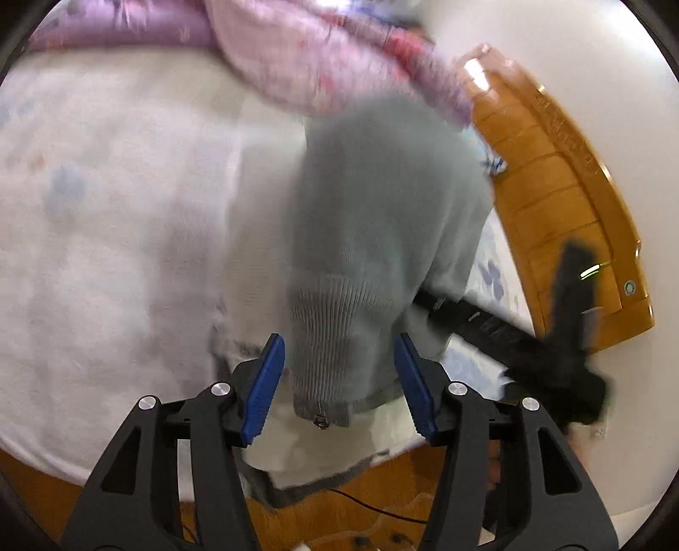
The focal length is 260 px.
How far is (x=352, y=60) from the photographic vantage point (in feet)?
1.737

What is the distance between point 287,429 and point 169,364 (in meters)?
0.160

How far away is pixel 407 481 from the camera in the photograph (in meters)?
0.864

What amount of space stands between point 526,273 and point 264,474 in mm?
1072

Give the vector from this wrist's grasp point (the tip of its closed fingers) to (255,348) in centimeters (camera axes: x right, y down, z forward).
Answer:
(-6.0, 2.0, 4.4)

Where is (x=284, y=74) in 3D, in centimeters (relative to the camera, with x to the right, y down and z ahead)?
(-13.1, -46.7, 47.4)

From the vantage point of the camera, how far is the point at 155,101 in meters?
0.324

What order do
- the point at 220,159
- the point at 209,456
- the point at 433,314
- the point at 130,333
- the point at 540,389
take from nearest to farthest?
the point at 209,456, the point at 540,389, the point at 433,314, the point at 130,333, the point at 220,159

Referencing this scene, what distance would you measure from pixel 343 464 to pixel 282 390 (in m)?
0.106

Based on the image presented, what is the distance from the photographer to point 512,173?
35.83 inches

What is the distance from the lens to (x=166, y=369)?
0.232 metres

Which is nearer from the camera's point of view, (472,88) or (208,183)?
(208,183)

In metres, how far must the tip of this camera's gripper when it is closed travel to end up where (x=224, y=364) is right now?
0.140

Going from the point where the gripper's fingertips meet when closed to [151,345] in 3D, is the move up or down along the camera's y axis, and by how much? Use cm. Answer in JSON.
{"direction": "down", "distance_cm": 4.9}

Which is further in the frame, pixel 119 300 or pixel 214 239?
pixel 214 239

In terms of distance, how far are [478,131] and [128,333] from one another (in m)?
1.495

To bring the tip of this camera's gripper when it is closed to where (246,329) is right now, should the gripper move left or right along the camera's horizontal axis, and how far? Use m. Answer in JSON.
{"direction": "left", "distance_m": 0.068}

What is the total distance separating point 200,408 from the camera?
0.208 feet

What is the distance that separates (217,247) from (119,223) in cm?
15.2

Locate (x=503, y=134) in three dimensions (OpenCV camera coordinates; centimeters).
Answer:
(79.5, -66.4, 94.2)

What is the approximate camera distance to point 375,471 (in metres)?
0.827

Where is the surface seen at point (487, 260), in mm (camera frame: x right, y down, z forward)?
(487, -39, 756)

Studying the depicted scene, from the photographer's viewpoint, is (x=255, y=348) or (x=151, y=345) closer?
(x=255, y=348)

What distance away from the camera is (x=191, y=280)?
0.938ft

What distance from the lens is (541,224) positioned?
2.622 feet

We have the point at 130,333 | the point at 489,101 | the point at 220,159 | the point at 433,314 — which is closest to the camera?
the point at 433,314

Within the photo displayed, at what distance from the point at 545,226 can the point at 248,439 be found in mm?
1139
